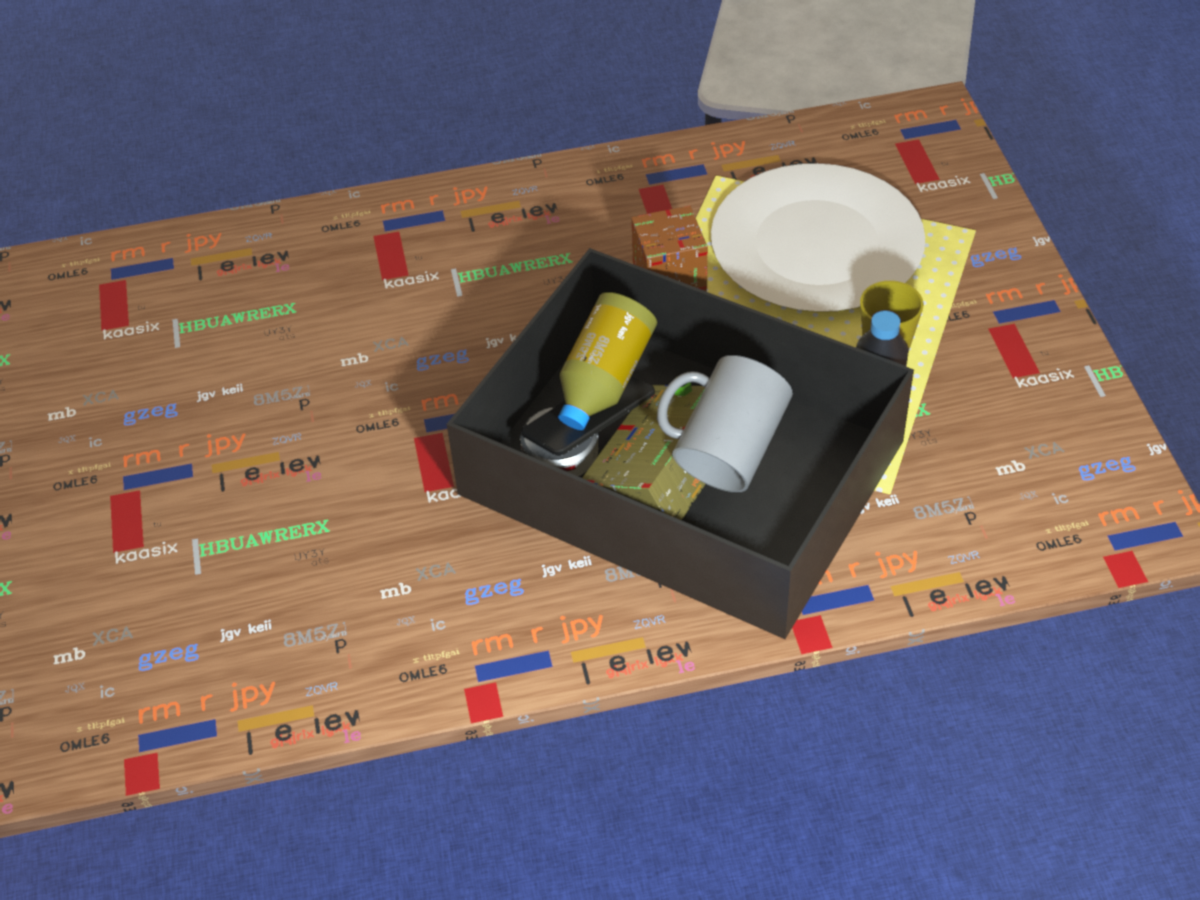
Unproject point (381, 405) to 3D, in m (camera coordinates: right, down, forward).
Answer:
(-0.252, -0.051, 2.033)

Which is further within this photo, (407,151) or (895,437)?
(407,151)

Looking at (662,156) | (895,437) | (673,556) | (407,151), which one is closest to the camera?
(673,556)

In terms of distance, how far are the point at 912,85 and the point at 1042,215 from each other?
58.2cm

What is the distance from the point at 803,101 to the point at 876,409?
1.132 m

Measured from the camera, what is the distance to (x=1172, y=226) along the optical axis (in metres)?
3.374

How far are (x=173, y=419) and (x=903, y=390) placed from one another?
0.831 meters

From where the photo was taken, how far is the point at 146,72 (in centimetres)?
379.4

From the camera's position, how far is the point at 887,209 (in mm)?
2191

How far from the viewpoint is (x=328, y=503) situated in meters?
1.943

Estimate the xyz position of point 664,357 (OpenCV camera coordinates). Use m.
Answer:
(0.075, -0.108, 2.057)

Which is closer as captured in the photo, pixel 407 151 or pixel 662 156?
pixel 662 156

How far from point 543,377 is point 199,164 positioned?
5.954 feet

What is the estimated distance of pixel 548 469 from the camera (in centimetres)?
180.8

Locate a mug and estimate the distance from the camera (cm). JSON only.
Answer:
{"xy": [728, 421], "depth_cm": 178.7}

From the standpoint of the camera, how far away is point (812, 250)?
2160 mm

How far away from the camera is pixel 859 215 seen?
2.197m

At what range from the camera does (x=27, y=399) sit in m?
2.059
